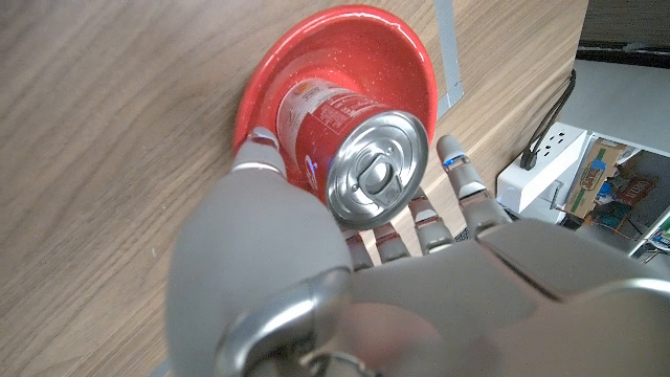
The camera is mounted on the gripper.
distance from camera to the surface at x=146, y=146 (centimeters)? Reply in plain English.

From the viewpoint of this photo, the surface at x=146, y=146 is 15.8 centimeters away.

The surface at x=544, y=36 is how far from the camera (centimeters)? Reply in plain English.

The depth of the surface at x=544, y=36 is 28.9 centimeters.

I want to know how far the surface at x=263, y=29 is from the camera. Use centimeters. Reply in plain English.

The distance from the camera to the surface at x=263, y=29 is 15.6 centimeters.

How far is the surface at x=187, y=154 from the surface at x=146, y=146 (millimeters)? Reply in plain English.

A straight line from the surface at x=187, y=154 to the surface at x=146, y=146 would be 24 millimeters long.

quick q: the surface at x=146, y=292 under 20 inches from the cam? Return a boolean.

true

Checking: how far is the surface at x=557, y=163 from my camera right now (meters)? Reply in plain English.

The distance between the lens and the surface at x=557, y=163 is 0.388 meters.

